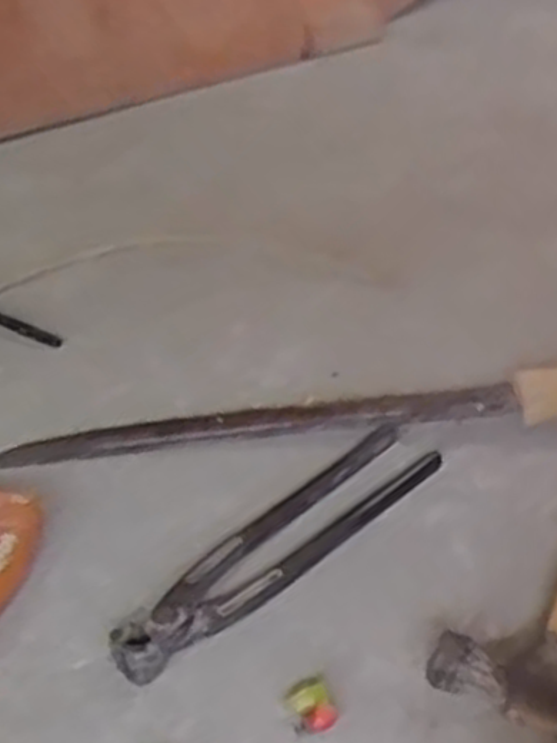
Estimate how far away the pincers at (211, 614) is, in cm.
53.0
